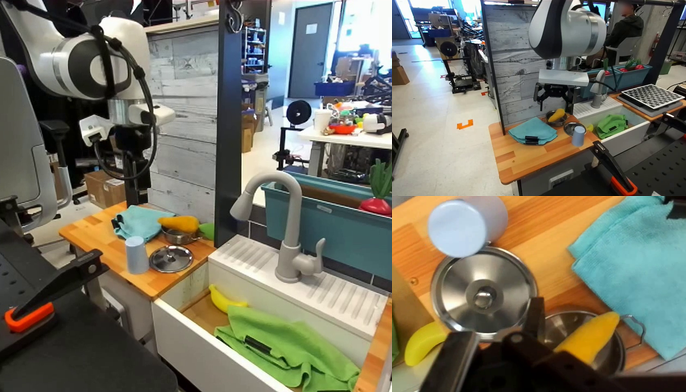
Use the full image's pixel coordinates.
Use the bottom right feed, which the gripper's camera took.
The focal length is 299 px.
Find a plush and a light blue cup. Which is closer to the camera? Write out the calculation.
Plush: pixel (597, 331), depth ≈ 26.2 cm
Light blue cup: pixel (462, 224), depth ≈ 19.7 cm
Depths: 19.7 < 26.2
Closer to the camera: light blue cup
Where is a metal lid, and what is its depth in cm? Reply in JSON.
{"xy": [484, 290], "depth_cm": 28.0}
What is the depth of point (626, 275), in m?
0.280
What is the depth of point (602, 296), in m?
0.282
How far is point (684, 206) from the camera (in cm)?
25.6
